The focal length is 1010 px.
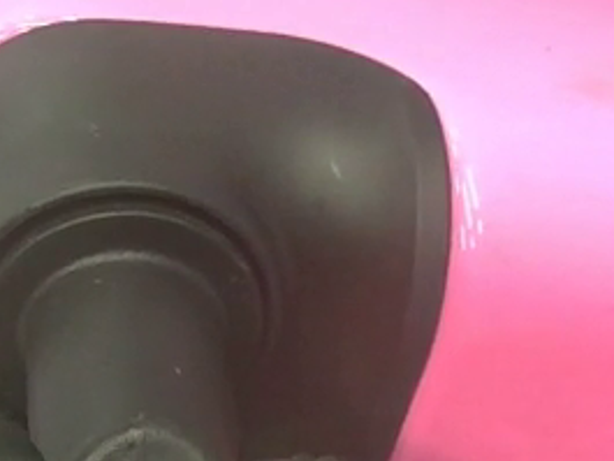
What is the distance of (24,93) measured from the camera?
0.13 meters

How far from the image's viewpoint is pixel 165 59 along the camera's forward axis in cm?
14.1

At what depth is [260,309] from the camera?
0.13 metres

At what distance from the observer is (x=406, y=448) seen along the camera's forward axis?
0.16 meters

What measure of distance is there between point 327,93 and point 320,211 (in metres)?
0.02

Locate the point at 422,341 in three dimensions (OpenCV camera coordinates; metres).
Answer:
(0.017, 0.017, 0.152)

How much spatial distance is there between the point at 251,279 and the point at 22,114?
0.04 meters

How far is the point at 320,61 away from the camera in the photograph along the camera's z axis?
14.6 centimetres

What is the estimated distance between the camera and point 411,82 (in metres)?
0.15

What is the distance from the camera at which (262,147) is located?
0.14 metres

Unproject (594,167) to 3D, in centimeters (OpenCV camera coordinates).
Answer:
(4.1, -0.9, 15.4)

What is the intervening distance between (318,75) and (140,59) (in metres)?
0.03

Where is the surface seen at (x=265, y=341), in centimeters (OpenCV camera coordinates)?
(-0.6, 1.5, 13.7)

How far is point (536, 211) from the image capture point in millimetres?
152

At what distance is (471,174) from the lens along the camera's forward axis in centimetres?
15.0
